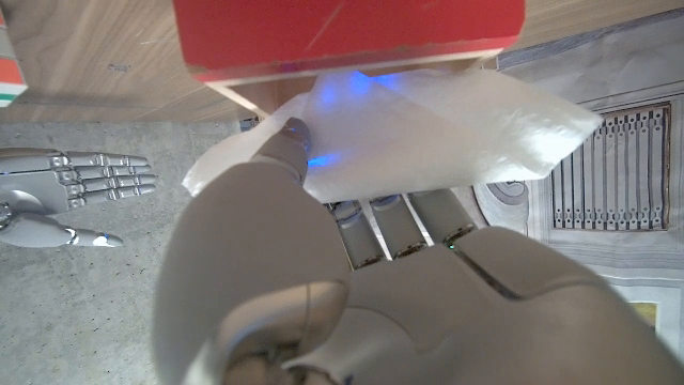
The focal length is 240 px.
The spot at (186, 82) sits 379 millimetres from the camera.
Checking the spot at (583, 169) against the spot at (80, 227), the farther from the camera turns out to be the spot at (80, 227).
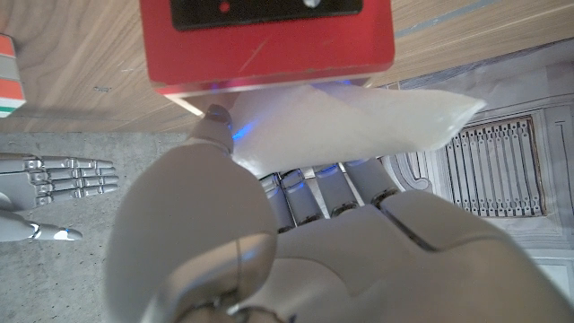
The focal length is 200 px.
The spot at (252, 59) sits 94 millimetres from the camera.
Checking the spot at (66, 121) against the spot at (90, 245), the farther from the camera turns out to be the spot at (90, 245).
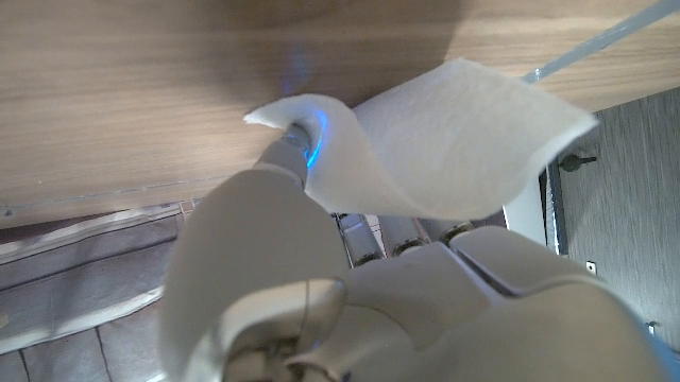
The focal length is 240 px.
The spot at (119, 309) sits 492 millimetres from the camera.
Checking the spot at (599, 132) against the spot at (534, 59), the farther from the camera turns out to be the spot at (599, 132).
